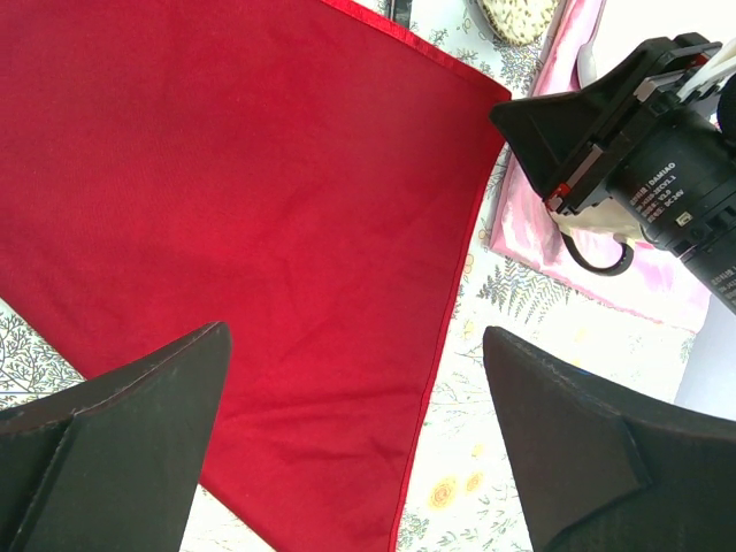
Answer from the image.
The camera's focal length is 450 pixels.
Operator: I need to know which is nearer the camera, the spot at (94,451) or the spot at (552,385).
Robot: the spot at (94,451)
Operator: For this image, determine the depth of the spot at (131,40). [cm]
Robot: 20.7 centimetres
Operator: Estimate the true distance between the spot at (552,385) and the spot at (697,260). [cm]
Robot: 18.8 centimetres
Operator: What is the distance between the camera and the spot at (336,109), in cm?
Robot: 27.0 centimetres
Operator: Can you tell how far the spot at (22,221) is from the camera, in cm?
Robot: 20.0 centimetres
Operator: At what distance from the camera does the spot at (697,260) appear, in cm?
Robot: 22.7 centimetres
